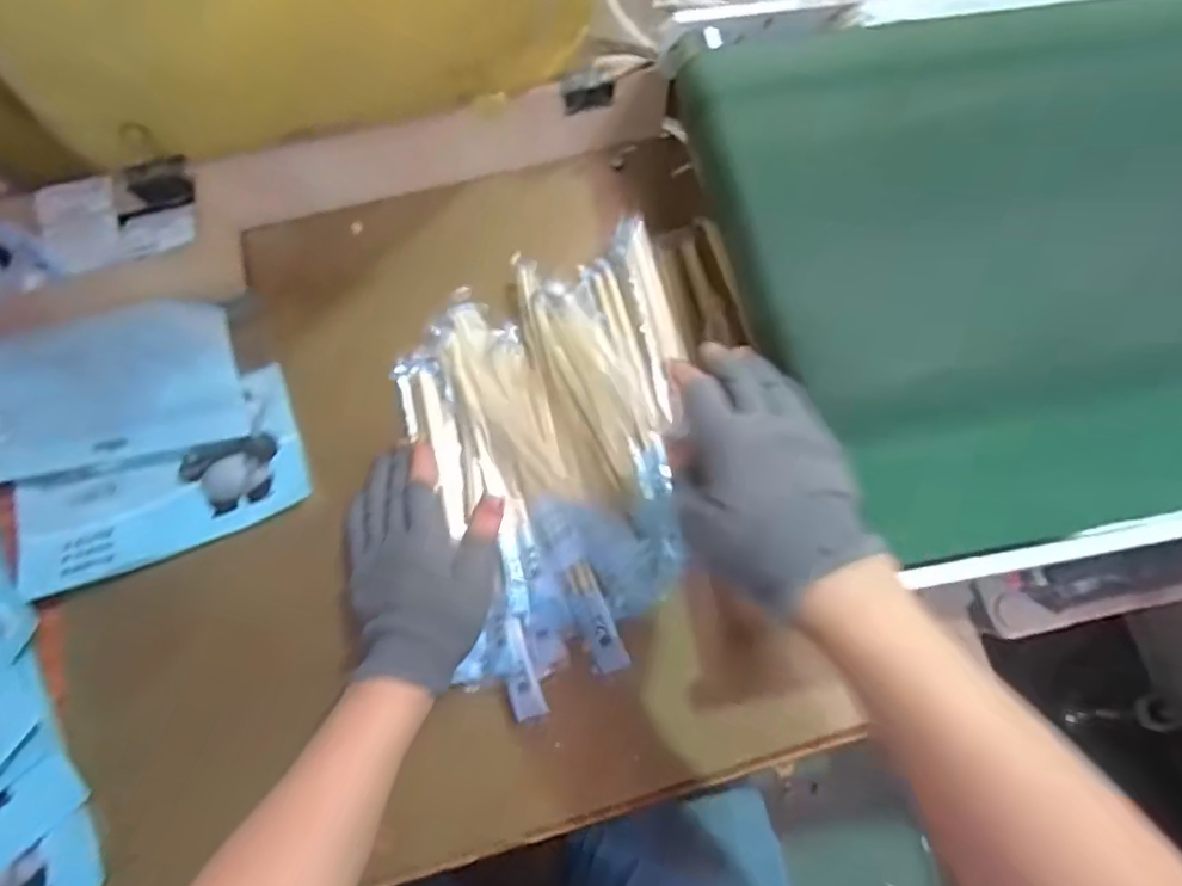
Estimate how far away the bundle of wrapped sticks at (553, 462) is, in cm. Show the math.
Edges: (518, 257), (605, 673)
Real span ≈ 28.7 cm
Span in pixels = sqrt((605 - 518)^2 + (673 - 257)^2) = 425 px
Focal length ≈ 700 px
Depth = focal length * real span / span in pixels = 700 * 28.7 / 425 = 47.3 cm
